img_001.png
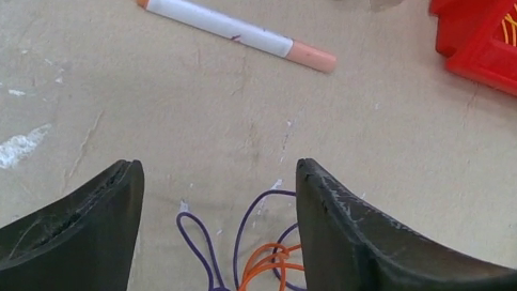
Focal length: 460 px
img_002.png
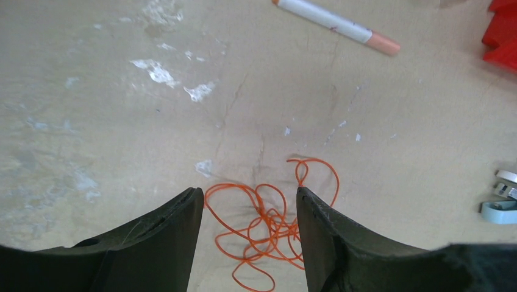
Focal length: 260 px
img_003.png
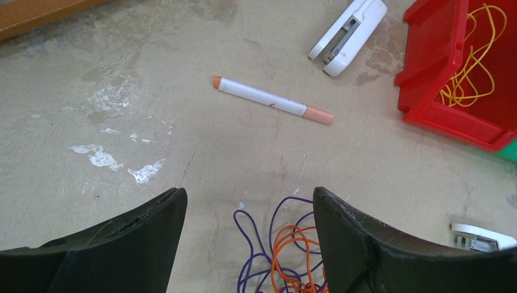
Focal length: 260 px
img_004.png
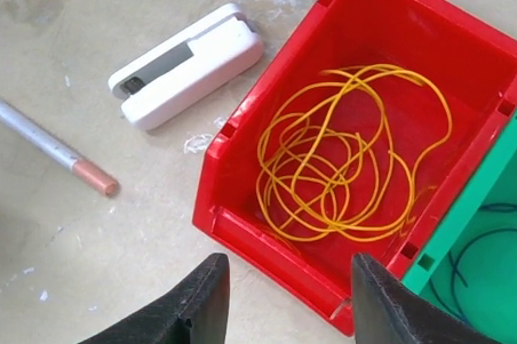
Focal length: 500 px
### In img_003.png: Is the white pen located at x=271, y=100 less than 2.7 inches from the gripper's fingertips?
No

